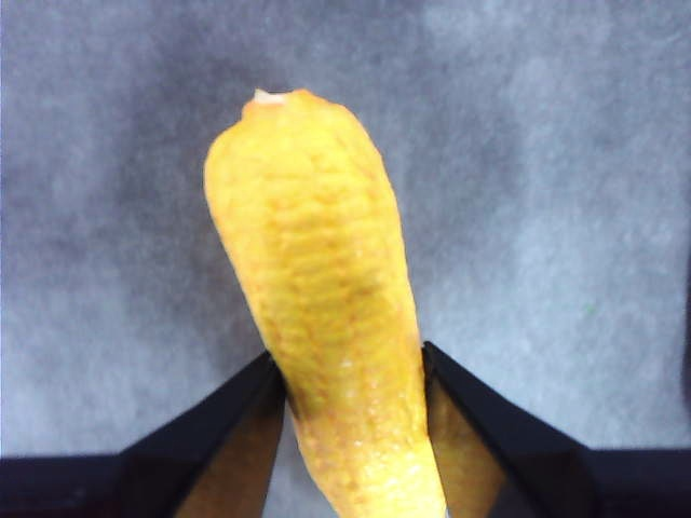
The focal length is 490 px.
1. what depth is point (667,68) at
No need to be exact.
The depth is 15 cm.
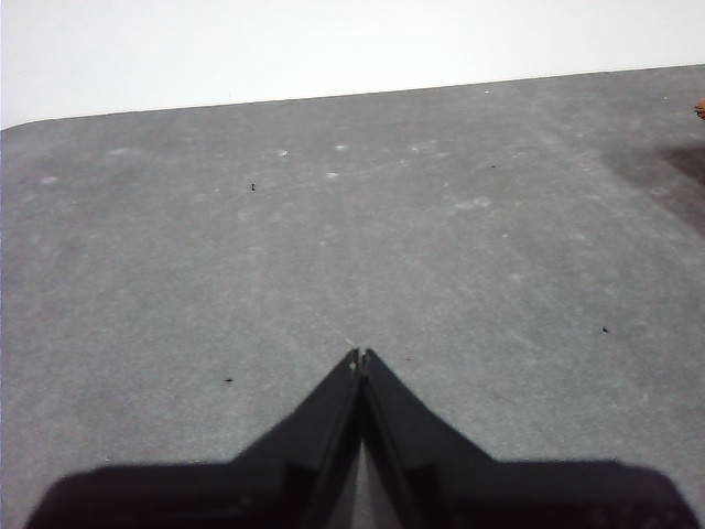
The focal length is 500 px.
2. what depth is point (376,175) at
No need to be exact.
The depth is 48 cm.
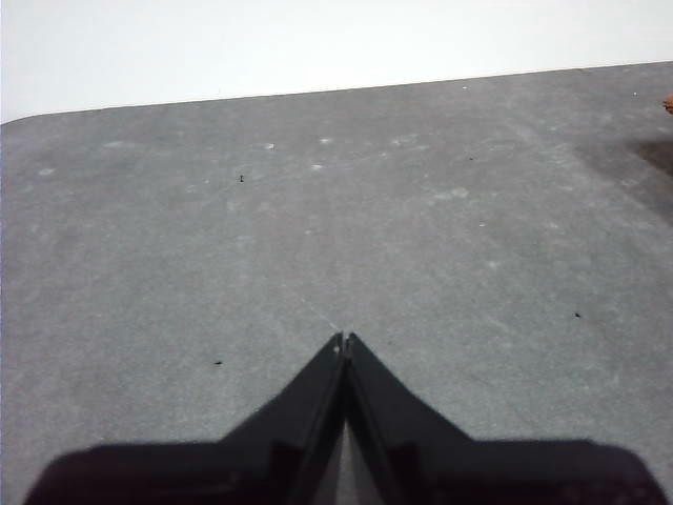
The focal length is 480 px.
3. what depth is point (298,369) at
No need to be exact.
The depth is 27 cm.
